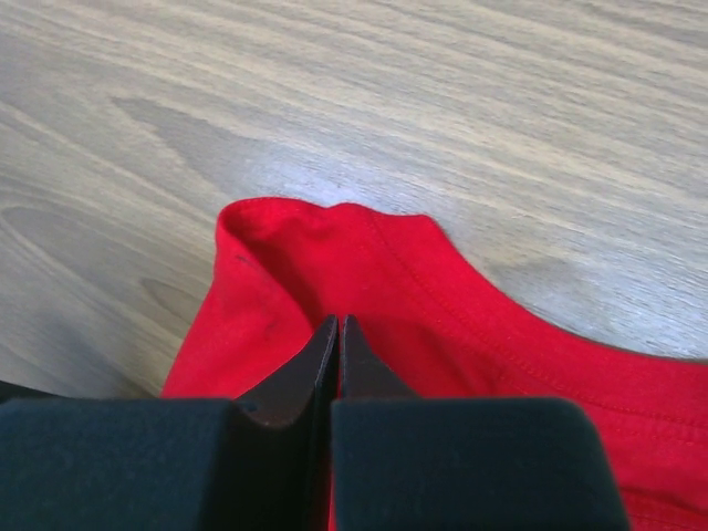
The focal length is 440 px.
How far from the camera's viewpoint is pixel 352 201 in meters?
0.174

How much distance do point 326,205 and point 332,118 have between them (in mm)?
35

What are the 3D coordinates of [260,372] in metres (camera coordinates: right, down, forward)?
(-0.040, 0.043, 0.178)

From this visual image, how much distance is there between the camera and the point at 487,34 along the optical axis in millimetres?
159

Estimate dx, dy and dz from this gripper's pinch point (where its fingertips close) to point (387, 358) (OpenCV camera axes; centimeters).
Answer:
(1.8, 1.5, 1.7)

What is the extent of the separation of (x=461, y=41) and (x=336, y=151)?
0.204 feet

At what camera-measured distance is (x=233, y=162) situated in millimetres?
188

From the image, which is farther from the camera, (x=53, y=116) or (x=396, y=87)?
(x=53, y=116)

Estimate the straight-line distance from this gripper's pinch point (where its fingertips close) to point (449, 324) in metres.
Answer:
0.042

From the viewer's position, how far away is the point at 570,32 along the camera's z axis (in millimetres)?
151

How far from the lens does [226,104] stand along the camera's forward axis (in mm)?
189

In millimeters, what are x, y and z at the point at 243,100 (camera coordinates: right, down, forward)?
(-49, -72, 186)

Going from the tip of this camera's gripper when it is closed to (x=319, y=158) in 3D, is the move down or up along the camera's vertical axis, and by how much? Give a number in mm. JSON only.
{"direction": "up", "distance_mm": 64}

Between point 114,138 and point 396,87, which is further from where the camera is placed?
point 114,138

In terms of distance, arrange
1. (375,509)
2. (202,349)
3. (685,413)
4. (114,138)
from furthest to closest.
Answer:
(114,138)
(202,349)
(685,413)
(375,509)

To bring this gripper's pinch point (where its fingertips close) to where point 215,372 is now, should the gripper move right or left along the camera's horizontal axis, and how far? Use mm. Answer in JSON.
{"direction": "left", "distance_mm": 54}

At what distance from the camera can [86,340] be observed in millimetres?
213

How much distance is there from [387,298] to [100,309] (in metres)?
0.144

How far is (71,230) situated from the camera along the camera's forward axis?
214 millimetres

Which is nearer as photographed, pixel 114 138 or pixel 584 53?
pixel 584 53

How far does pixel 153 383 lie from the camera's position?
0.202 metres

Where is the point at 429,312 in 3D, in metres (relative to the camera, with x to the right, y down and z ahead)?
(0.027, 0.017, 0.163)

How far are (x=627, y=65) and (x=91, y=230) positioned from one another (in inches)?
9.33

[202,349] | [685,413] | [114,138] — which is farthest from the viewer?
[114,138]

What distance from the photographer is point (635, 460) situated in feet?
0.466

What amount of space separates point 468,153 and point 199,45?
12.8 cm

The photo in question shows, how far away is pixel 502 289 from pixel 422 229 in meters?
0.037
